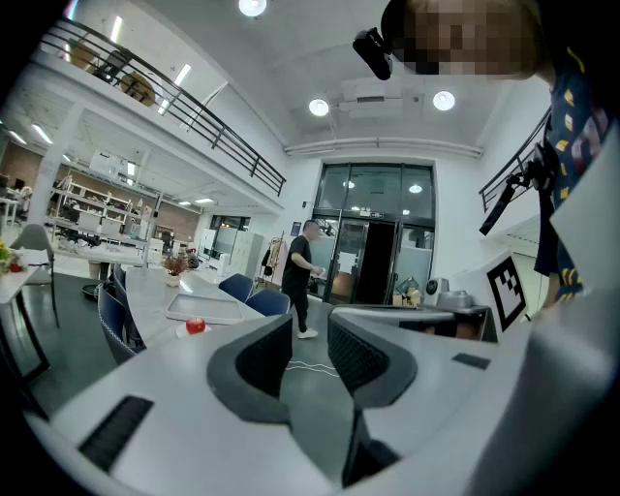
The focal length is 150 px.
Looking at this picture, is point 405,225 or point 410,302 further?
point 405,225

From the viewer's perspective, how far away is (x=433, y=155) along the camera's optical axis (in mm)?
2906

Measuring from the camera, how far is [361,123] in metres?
3.43

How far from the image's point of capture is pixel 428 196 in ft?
10.54

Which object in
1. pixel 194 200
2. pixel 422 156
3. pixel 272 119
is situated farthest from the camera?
pixel 194 200

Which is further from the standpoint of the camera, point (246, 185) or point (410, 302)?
point (246, 185)

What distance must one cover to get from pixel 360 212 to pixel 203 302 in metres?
3.88

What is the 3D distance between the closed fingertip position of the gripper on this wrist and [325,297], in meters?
4.01

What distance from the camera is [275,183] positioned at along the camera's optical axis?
4.38 meters

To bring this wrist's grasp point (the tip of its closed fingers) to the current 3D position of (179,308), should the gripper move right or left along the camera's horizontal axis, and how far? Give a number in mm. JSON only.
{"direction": "left", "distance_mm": 661}

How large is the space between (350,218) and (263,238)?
9.146 feet

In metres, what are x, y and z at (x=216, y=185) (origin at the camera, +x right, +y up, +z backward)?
(-2.503, 1.603, -3.393)

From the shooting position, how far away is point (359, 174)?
13.432ft

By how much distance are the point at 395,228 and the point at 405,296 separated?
58.04 inches

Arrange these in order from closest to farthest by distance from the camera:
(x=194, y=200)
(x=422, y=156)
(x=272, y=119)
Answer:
(x=422, y=156) → (x=272, y=119) → (x=194, y=200)

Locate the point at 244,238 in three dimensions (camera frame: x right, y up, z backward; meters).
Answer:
(-2.072, 0.200, -4.432)

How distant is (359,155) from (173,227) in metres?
7.61

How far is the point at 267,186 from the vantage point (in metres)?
4.08

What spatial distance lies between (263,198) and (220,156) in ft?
5.29

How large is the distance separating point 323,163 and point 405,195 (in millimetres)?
2761

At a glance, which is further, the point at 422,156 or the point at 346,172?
the point at 346,172

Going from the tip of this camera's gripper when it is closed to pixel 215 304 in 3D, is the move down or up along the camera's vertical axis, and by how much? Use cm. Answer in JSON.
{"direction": "down", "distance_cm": 30.0}

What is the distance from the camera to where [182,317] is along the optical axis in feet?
1.61

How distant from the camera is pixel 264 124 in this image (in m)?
3.54

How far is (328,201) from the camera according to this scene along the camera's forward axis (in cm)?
433.9

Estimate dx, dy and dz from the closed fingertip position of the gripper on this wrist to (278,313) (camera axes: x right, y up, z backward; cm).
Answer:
(-23.6, -44.6, -89.0)

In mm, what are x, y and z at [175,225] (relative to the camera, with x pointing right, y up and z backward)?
(-5788, 859, -5007)
